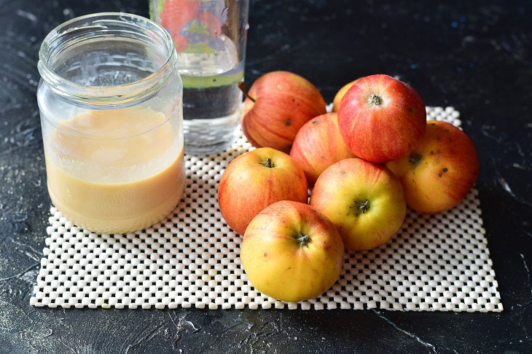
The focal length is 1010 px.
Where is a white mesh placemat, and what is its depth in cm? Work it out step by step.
Position in the image: (224, 282)
Edges: (41, 260), (490, 260)
Apparent span = 490 - 41 = 449 px
Real span ≈ 29.1 cm
Depth = focal length · real span / apparent span = 1010 · 29.1 / 449 = 65.5 cm
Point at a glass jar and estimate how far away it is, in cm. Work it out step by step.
Position in the image: (111, 122)
Edges: (103, 13), (120, 231)
Apparent span = √((120 - 103)² + (231 - 13)²) = 219 px
Real span ≈ 14.1 cm
Depth = focal length · real span / apparent span = 1010 · 14.1 / 219 = 65.0 cm
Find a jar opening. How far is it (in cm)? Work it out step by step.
Position in the image: (106, 57)
Edges: (39, 62), (175, 53)
Apparent span = √((175 - 39)² + (62 - 53)²) = 136 px
Real span ≈ 8.9 cm
Depth = focal length · real span / apparent span = 1010 · 8.9 / 136 = 66.1 cm
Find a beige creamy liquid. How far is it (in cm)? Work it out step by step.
Position in the image: (115, 169)
Edges: (47, 173), (184, 166)
Apparent span = √((184 - 47)² + (173 - 166)²) = 137 px
Real span ≈ 8.8 cm
Depth = focal length · real span / apparent span = 1010 · 8.8 / 137 = 64.9 cm
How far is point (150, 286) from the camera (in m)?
0.638
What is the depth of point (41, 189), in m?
0.700
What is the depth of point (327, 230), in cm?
61.0
